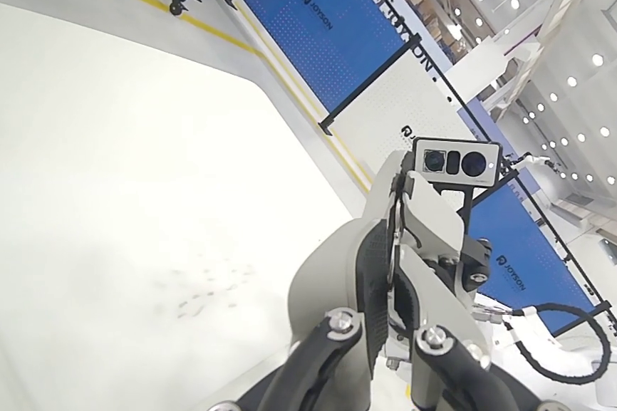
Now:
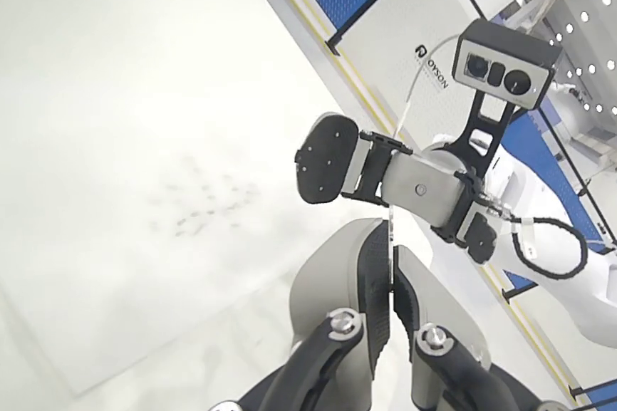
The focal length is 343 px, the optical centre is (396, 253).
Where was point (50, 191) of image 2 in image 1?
[68, 280]
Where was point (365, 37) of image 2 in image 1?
[355, 119]
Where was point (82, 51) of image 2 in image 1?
[104, 152]
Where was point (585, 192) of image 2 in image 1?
[569, 257]
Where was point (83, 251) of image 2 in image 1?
[93, 335]
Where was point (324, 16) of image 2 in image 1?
[317, 101]
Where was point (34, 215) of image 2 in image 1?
[52, 302]
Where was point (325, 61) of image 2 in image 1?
[318, 141]
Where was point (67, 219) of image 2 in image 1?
[81, 305]
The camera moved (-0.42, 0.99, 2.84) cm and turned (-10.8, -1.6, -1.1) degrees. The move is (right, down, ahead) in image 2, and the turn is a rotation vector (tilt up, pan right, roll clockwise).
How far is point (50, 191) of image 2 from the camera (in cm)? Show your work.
Match in image 1: (68, 280)
Lens distortion: too large to triangulate
Depth ~ 19.5 cm
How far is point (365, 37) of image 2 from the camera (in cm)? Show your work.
Match in image 1: (355, 119)
Lens distortion: small
With the camera's turn undone = (355, 119) rotated by (10.8, 1.6, 1.1) degrees = (365, 37)
Disparity in x = 365 - 365 = 0 px, too small to triangulate
Depth ~ 280.3 cm
